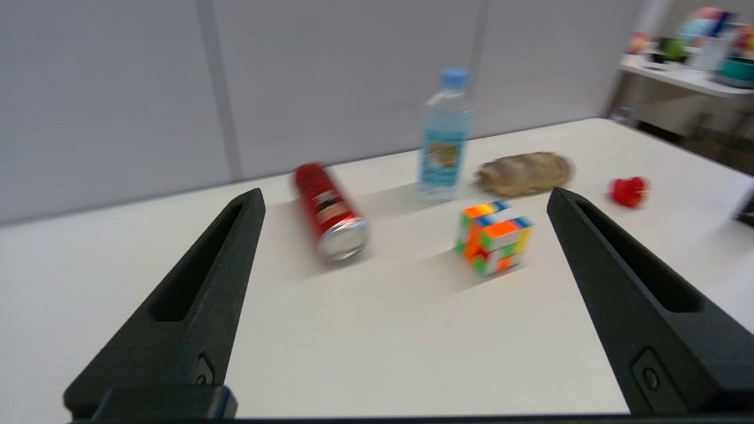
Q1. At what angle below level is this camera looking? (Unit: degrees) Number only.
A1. 35

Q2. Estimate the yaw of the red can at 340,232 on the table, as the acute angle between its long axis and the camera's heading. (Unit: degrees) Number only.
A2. 31

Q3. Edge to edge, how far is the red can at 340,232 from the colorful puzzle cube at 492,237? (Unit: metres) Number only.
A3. 0.10

